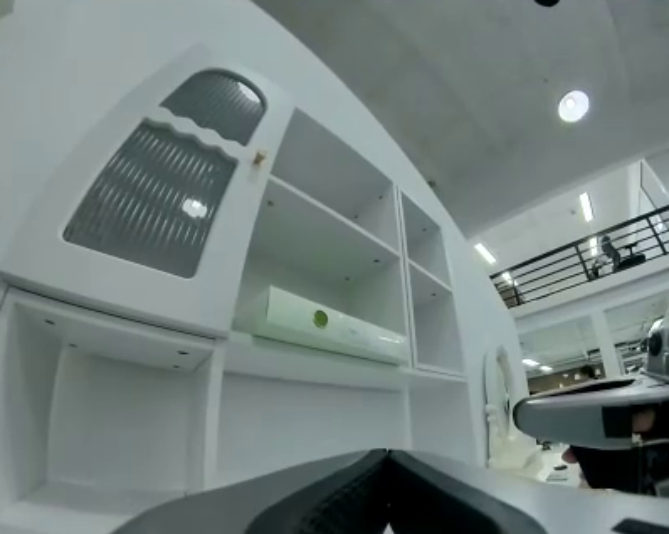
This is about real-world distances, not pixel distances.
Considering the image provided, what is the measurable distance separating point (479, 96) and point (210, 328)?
16.073 ft

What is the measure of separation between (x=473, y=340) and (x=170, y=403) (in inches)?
57.65

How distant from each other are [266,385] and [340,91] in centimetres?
181.2

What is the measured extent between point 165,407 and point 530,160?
5.660 meters

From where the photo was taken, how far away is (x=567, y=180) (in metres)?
3.692

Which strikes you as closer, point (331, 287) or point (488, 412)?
point (331, 287)

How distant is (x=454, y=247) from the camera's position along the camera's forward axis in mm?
1716

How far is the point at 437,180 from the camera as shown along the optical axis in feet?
15.823

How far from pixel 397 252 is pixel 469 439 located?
60.5 cm

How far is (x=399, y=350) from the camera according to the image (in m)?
0.482

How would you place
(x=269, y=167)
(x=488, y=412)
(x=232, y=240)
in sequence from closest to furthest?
1. (x=232, y=240)
2. (x=269, y=167)
3. (x=488, y=412)

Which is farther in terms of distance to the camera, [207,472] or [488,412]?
[488,412]

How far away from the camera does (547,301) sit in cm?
333.9

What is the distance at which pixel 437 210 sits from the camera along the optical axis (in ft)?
5.946

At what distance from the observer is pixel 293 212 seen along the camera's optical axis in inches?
22.41

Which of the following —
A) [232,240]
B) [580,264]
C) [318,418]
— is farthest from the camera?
[580,264]

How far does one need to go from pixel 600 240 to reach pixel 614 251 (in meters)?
0.358

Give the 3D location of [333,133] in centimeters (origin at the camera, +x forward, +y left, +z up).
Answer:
(72.8, 1.2, 38.6)

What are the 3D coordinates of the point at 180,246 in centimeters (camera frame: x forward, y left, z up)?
(33.3, 20.5, 3.4)

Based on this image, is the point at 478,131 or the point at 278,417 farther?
the point at 478,131

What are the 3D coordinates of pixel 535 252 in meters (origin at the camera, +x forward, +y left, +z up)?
(4.397, -4.166, 0.501)

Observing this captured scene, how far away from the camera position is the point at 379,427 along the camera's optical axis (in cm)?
67.0

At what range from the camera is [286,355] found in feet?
1.251
